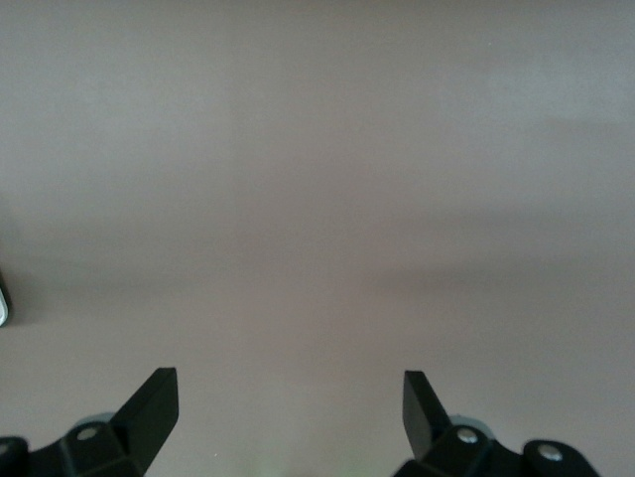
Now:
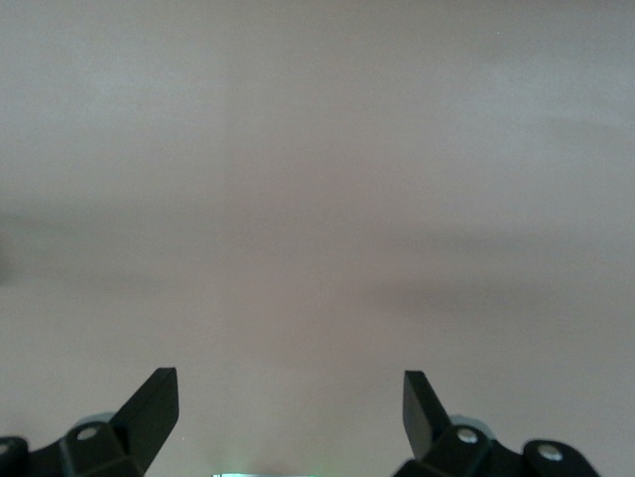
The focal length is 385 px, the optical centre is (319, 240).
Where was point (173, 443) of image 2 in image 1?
[206, 460]
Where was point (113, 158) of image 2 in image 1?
[129, 196]
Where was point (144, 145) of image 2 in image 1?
[157, 182]
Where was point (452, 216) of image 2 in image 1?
[459, 224]
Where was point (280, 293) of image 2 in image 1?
[297, 311]
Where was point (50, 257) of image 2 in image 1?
[78, 294]
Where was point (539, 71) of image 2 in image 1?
[534, 76]
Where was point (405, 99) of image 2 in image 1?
[403, 116]
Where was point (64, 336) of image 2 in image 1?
[97, 366]
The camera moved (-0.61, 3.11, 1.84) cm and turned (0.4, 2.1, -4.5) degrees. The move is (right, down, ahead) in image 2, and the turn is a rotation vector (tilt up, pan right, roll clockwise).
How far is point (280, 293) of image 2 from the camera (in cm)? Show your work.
Same point in image 1: (297, 311)
Lens distortion: small
Without the rotation = (297, 311) rotated by (-0.4, -2.1, 4.5) degrees = (277, 311)
Parallax in y = 311 - 293 = 18 px
Pixels from centre = 311 - 240 = 71 px
Depth = (focal length · move down - pixels from centre · move ahead) / parallax = (385 · 3.11 - 71 · 1.84) / 18 = (1197.35 - 130.64) / 18 = 1066.71 / 18 = 59.3 cm
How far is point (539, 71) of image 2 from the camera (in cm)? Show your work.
Same point in image 1: (534, 76)
Lens distortion: small
Without the rotation = (534, 76) rotated by (-0.4, -2.1, 4.5) degrees = (527, 99)
Parallax in y = 99 - 71 = 28 px
Pixels from centre = 99 - 240 = -141 px
Depth = (focal length · move down - pixels from centre · move ahead) / parallax = (385 · 3.11 - (-141) · 1.84) / 28 = (1197.35 - (-259.44)) / 28 = 1456.79 / 28 = 52.0 cm
